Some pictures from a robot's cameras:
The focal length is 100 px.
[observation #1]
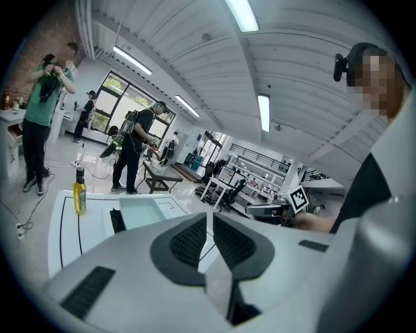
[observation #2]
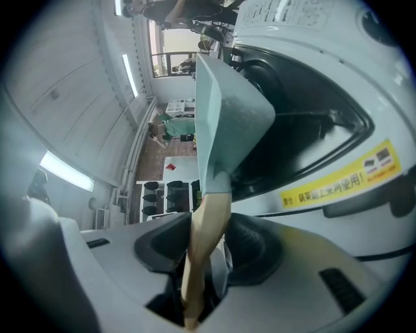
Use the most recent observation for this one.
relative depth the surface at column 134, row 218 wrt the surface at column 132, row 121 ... -0.60 m
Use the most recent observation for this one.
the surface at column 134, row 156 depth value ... 2.14 m
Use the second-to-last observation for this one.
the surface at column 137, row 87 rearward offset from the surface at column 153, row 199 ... 2.14 m
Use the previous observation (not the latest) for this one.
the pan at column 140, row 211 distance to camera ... 0.33 m
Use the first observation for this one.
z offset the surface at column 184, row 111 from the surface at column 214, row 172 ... 0.84 m
